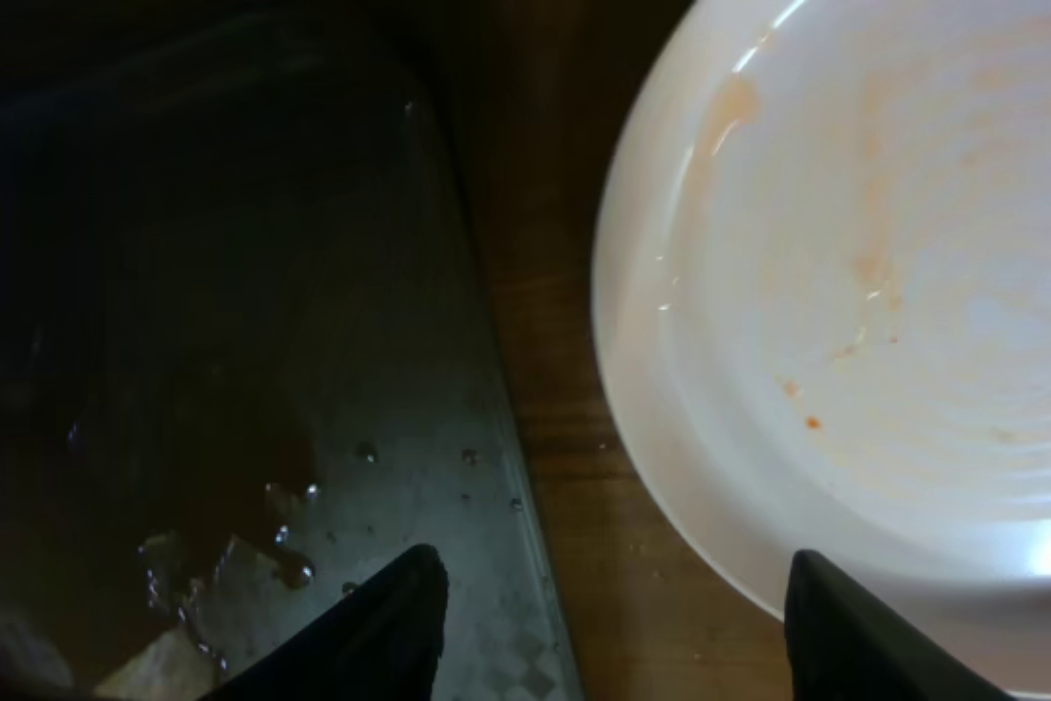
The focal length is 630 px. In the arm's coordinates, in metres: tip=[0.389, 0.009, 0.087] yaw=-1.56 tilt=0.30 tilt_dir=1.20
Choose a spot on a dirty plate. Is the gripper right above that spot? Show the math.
Dirty plate: pixel (917, 250)
Spot straight below the gripper: (695, 393)
Offset right in the image: about 0.049 m
Offset up in the image: about 0.039 m
Image right, in the arm's axes = (cos(yaw), sin(yaw)) = (cos(-1.56), sin(-1.56)) = (0.011, -1.000)
Image up, in the arm's axes = (-sin(yaw), cos(yaw)) = (1.000, 0.011)
Move = offset right * image right + offset up * image up = 0.049 * (0.011, -1.000) + 0.039 * (1.000, 0.011) = (0.040, -0.049) m
Goal = tip + move = (0.389, 0.009) + (0.040, -0.049) = (0.429, -0.040) m
Distance to move = sqrt(0.040^2 + (-0.049)^2) = 0.063 m
Lined up (within 0.02 m)? 0.063 >= 0.02, so no
